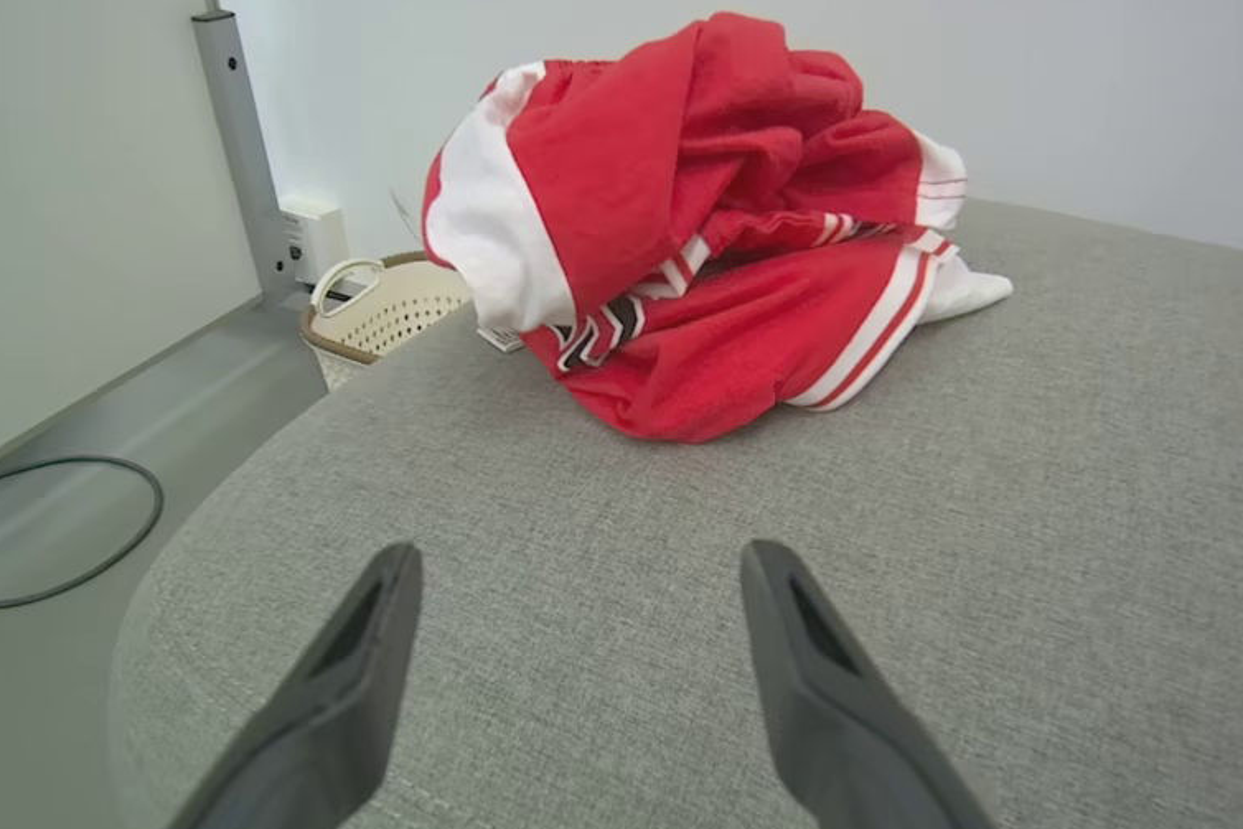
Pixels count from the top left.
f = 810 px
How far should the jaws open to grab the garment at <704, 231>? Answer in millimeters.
117 mm

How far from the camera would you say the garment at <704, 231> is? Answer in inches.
10.0 in

